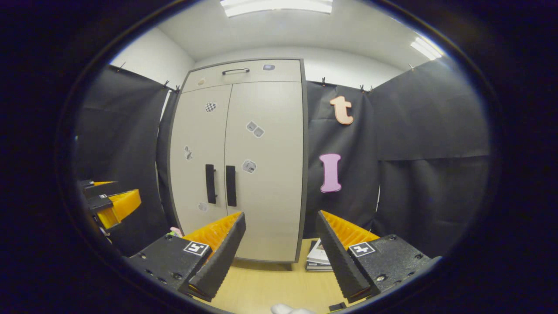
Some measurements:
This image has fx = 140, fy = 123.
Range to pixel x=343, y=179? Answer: Approx. 972 mm
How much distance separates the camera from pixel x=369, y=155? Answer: Approx. 958 mm
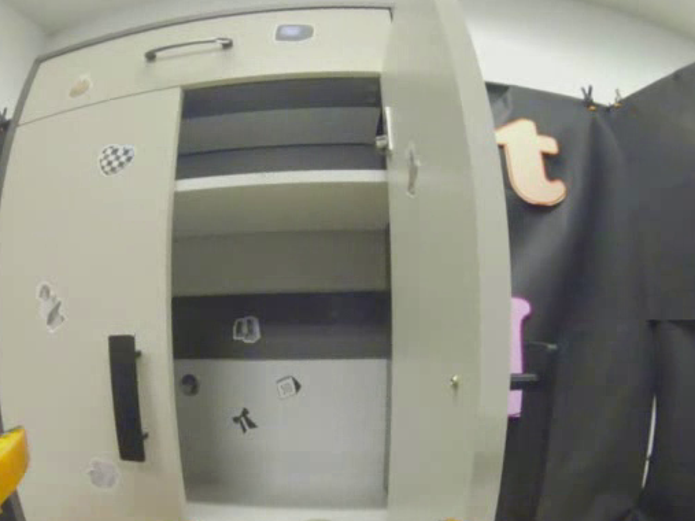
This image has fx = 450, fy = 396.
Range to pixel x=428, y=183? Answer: Approx. 289 mm
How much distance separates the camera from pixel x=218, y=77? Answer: Approx. 480 mm
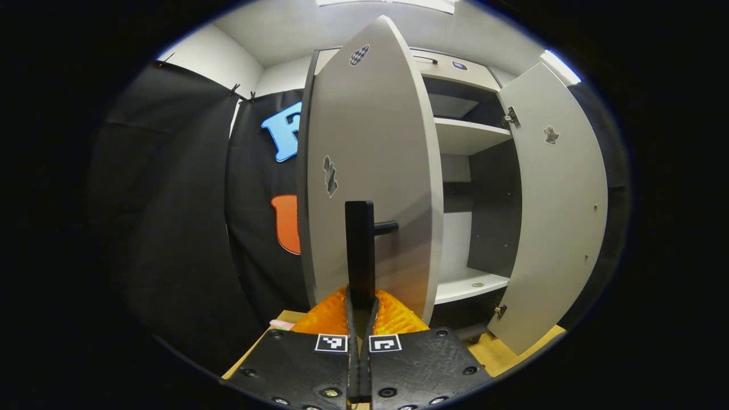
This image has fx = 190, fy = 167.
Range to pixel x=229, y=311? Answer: Approx. 538 mm
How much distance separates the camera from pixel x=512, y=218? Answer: Approx. 340 mm
